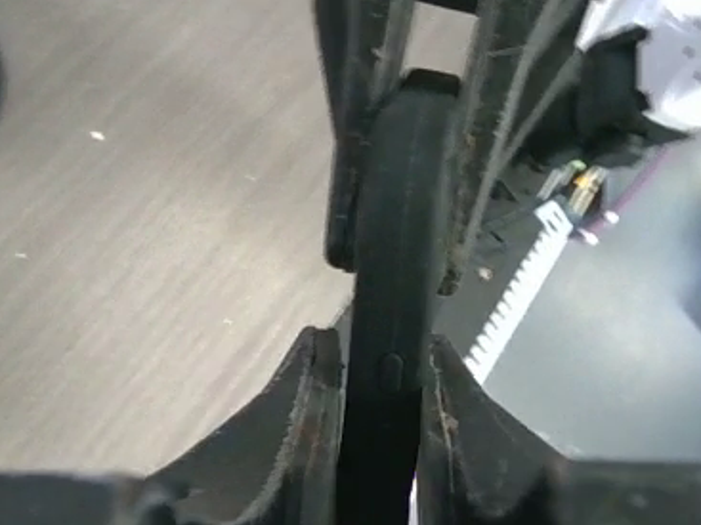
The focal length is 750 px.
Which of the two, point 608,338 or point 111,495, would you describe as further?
point 608,338

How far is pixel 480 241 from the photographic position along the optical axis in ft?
1.913

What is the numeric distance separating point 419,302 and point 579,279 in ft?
1.845

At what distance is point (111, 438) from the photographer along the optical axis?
1.419 feet

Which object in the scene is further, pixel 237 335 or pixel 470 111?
pixel 237 335

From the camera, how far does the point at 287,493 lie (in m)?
0.066

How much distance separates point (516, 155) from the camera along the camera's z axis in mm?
593

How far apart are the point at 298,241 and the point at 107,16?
181mm

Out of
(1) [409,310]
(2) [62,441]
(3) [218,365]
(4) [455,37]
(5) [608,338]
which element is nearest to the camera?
(1) [409,310]

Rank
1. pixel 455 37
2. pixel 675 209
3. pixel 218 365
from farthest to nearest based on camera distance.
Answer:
pixel 675 209
pixel 455 37
pixel 218 365

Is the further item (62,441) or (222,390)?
(222,390)

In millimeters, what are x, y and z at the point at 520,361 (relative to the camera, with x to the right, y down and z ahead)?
(137, 80, 598)

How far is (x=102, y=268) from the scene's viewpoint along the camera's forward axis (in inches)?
17.17

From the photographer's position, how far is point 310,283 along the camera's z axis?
506 millimetres

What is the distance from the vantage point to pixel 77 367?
1.397 feet

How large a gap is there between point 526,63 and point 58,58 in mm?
375

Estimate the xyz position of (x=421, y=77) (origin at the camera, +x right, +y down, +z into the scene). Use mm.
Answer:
(12, -30, 122)

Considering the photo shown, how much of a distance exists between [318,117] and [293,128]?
2.2 cm

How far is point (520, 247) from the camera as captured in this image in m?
0.606

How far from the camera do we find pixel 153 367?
0.448 meters

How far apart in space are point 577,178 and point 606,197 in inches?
1.55

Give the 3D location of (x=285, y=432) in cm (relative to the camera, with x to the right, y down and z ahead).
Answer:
(-0.8, 2.0, 8.9)

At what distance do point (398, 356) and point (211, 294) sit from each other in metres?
0.371
